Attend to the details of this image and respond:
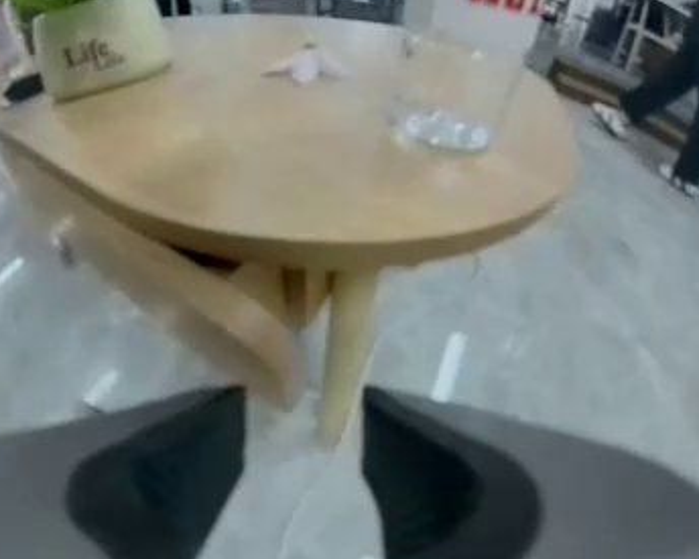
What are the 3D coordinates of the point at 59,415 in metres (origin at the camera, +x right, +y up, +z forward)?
(-0.520, -0.275, 0.400)

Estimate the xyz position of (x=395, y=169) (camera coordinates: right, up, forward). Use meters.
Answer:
(0.022, 0.049, 0.133)

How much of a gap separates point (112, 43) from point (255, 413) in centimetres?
53.2

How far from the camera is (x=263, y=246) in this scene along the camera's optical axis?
0.351 ft

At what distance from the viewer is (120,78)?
18.4 cm

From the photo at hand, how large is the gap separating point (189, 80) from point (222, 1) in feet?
13.574

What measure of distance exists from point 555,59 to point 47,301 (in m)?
3.564

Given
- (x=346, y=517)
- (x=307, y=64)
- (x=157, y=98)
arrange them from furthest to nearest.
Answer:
(x=346, y=517) → (x=307, y=64) → (x=157, y=98)

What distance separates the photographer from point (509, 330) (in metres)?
0.639

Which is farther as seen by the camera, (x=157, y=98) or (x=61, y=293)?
(x=61, y=293)

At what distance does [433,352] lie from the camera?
59.7cm

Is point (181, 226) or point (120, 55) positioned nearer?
point (181, 226)

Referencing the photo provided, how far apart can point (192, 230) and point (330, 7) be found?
3.532 metres

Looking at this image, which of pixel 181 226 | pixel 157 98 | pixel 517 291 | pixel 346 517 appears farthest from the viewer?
pixel 517 291

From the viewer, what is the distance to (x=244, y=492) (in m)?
0.406

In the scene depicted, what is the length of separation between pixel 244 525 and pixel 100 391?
351 mm

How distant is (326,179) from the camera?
0.124m

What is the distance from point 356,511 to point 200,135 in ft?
1.697

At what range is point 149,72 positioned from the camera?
19.9cm

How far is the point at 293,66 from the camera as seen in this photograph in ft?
0.642

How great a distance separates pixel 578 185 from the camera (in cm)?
103.2

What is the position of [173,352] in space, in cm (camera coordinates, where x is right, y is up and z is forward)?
(-32.9, -14.7, 51.9)

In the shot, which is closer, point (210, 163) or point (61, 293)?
point (210, 163)
